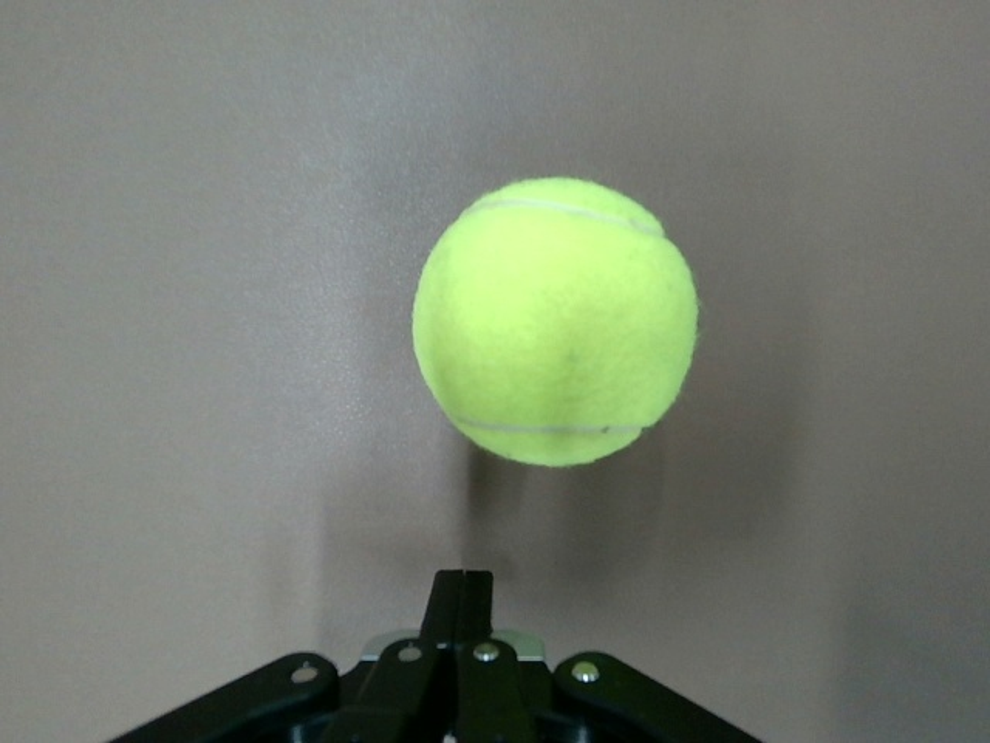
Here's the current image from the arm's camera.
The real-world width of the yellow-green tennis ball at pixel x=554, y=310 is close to 6.3 centimeters.
